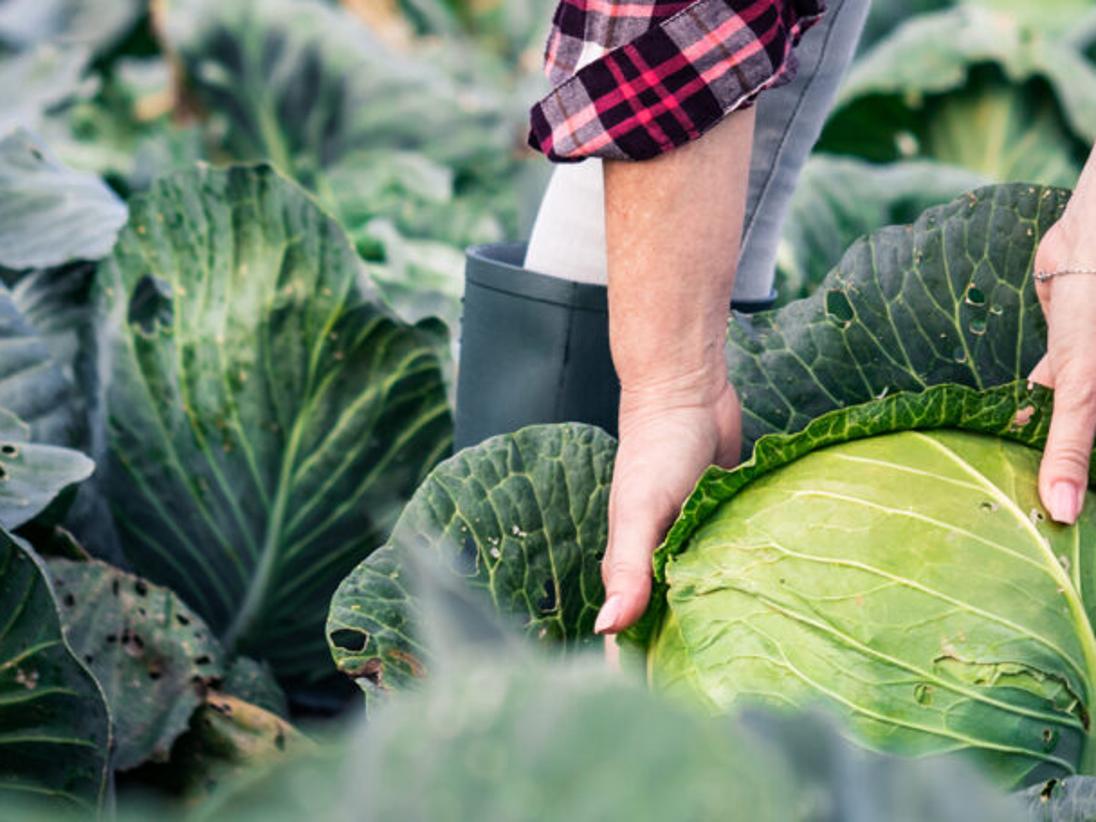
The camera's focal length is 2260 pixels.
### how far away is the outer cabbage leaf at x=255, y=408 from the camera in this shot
about 142 centimetres

